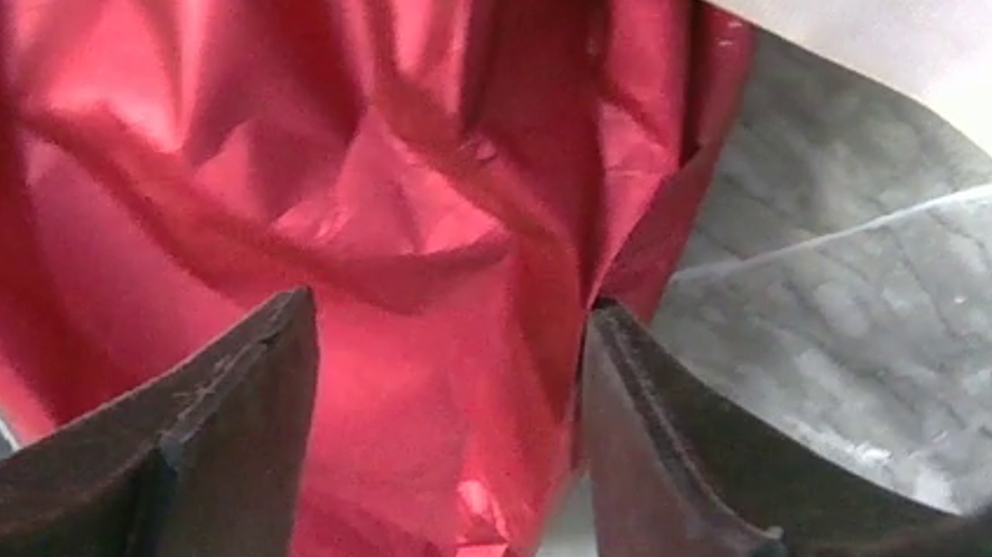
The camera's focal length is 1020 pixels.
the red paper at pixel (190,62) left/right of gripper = left
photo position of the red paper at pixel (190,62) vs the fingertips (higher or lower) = higher
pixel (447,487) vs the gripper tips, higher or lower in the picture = lower
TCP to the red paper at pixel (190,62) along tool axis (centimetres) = 3.4
